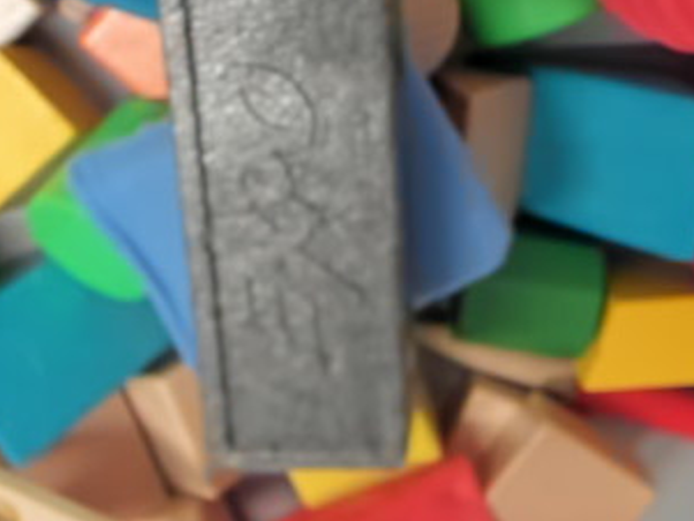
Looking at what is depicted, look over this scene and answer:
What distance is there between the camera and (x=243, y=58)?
0.26 meters

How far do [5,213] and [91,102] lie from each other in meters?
0.05

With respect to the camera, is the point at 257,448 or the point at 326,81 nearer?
the point at 326,81

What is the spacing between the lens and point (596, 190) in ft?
1.09

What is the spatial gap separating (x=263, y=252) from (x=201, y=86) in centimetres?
4.1

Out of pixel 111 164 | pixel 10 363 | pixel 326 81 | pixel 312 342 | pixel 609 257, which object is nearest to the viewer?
pixel 326 81

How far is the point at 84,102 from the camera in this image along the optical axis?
0.36 metres

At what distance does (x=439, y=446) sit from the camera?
0.36 meters

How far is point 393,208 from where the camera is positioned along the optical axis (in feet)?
0.86

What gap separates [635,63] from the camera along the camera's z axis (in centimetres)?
35.5

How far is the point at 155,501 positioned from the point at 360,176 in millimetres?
174

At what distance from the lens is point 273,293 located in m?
0.27

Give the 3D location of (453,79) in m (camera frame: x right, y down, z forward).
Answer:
(0.030, -0.052, 0.333)

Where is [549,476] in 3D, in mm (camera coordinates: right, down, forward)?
(62, 66, 356)

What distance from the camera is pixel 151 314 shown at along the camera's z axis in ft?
1.21

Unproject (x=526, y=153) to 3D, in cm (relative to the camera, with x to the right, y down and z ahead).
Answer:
(5.4, -3.2, 34.8)

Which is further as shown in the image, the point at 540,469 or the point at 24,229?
the point at 24,229

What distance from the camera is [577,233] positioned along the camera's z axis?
372 mm

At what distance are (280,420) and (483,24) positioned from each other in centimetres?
12.5

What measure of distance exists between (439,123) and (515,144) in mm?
63

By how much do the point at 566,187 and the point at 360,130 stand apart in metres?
0.10

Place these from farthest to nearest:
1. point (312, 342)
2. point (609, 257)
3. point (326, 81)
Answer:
point (609, 257) > point (312, 342) > point (326, 81)

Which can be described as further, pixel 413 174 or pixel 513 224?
pixel 513 224
